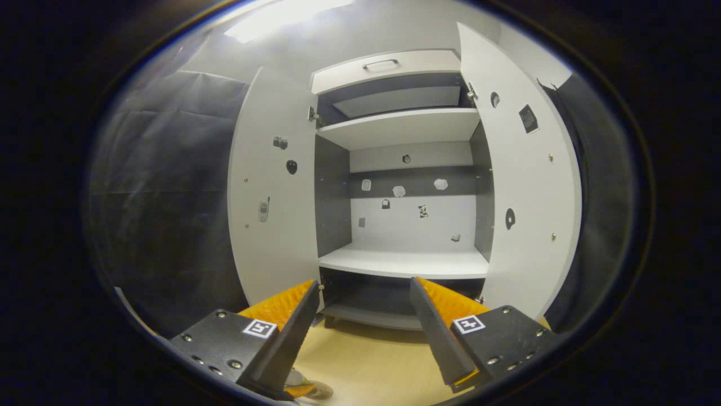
Operator: Estimate the distance between the camera and the open grey-and-white cabinet at (403, 169).
Robot: about 68.7 cm
Operator: As seen in the photo, which lies farther from the camera: the shelves at (405, 263) or the surface at (456, 241)?
Robot: the surface at (456, 241)
Operator: Which of these two is further from the camera: the surface at (371, 211), the surface at (289, 125)?
Robot: the surface at (371, 211)
Operator: Find out if the surface at (412, 181) is farther than 40 cm from the camera
Reply YES or NO.
Robot: YES
Operator: How far into the scene is the surface at (427, 85), counting from the camera?
Robot: about 44.8 cm
Operator: what is distance of the surface at (433, 184) to the camera
Robot: about 64.5 cm
